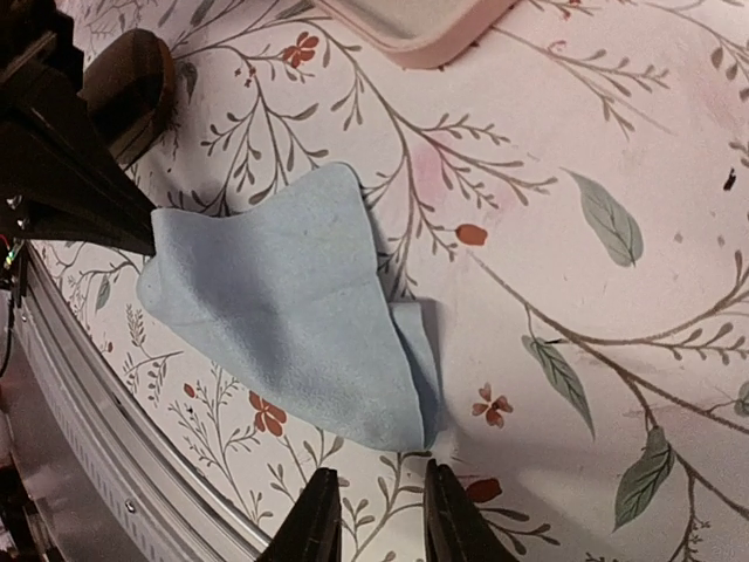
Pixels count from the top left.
Query: Going 2.1 centimeters along the direction the fingers point: short of the pink oblong case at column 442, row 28 still? Yes or no?
Result: yes
Query: I'm aiming for the pink oblong case: left or right from here?
Result: right
Query: Does the blue cloth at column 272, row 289 appear on the left or right relative to the tool tip?
Result: left
